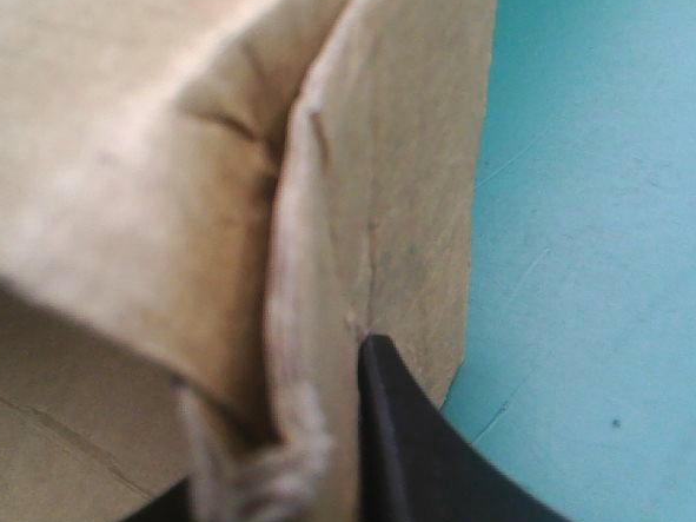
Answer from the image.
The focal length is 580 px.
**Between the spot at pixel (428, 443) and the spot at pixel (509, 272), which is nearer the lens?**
the spot at pixel (428, 443)

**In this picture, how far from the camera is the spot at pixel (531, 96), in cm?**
about 25.2cm

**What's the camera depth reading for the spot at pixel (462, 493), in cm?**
about 7.0cm

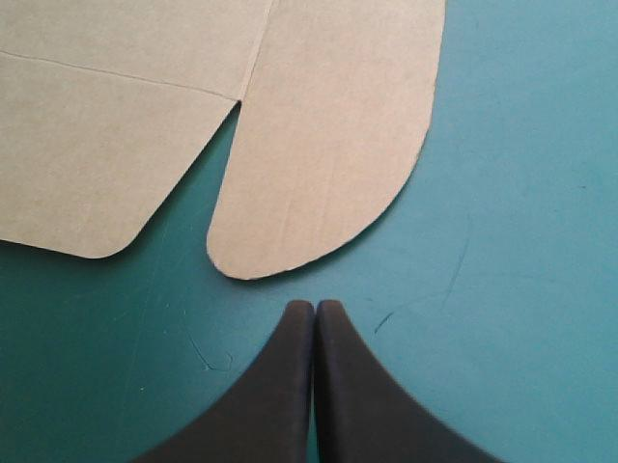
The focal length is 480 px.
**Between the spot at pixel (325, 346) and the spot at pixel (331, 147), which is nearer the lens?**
the spot at pixel (325, 346)

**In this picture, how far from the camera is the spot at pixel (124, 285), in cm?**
about 21.5cm

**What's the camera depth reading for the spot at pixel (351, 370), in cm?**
about 8.5cm

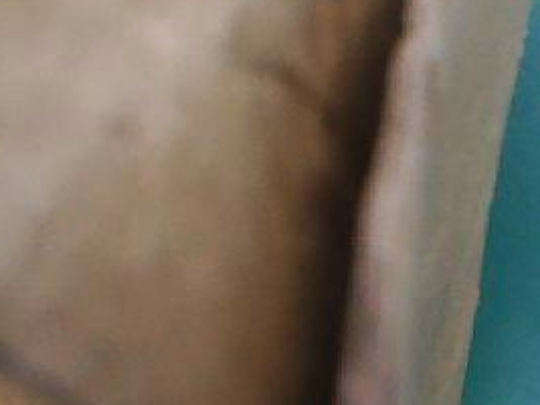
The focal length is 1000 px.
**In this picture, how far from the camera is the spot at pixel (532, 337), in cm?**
about 22.9cm

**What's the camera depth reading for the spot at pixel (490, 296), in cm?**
about 23.0cm

